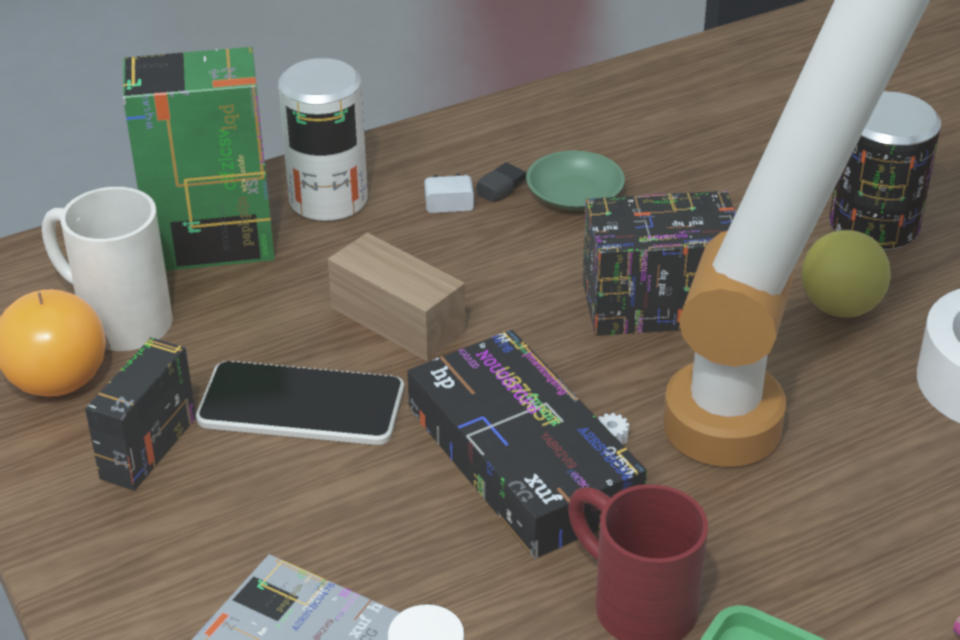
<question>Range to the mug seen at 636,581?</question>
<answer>Approximately 1.018 m</answer>
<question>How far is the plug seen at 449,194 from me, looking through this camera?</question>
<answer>Approximately 1.404 m</answer>
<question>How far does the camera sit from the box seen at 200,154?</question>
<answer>Approximately 1.290 m</answer>
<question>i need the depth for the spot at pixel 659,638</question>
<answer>Approximately 1.048 m</answer>
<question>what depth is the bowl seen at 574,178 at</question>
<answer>Approximately 1.446 m</answer>
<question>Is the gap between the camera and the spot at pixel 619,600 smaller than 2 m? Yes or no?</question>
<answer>Yes</answer>
